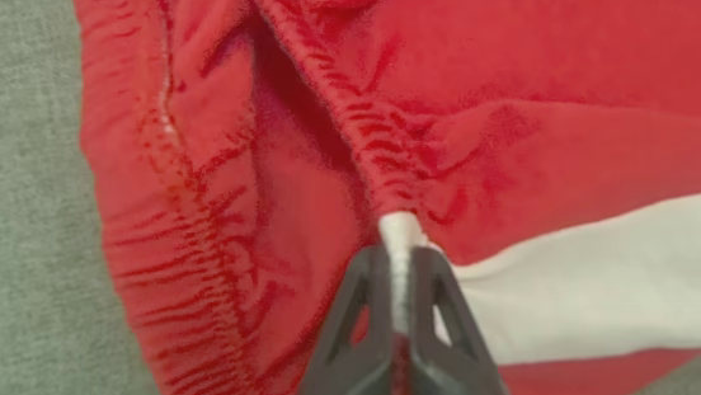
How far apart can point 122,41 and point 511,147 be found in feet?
0.262

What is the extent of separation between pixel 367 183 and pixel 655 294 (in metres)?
0.062

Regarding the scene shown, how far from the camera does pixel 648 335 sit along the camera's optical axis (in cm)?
11.6

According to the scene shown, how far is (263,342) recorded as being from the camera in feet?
0.372

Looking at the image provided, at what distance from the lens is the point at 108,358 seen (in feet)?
0.364

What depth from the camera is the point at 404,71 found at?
0.137m

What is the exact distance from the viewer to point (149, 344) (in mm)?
108

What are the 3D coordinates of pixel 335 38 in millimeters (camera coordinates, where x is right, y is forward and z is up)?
(-3, 137, 35)

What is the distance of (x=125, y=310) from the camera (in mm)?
107

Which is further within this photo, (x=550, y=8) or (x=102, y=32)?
(x=550, y=8)

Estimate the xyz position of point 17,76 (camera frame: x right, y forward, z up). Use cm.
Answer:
(-6.8, 13.0, 2.5)

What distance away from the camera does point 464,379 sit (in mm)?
76

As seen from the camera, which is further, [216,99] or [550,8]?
[550,8]

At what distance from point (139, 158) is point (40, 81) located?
0.123ft

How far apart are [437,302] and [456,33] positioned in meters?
0.072

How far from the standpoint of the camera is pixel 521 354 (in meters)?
0.114

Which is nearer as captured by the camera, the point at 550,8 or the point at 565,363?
the point at 565,363

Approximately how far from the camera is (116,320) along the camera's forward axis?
114mm

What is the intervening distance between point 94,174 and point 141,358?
0.035 m

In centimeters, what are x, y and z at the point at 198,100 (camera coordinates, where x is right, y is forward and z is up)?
(-2.7, 11.4, 1.7)

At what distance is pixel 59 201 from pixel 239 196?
3.7cm
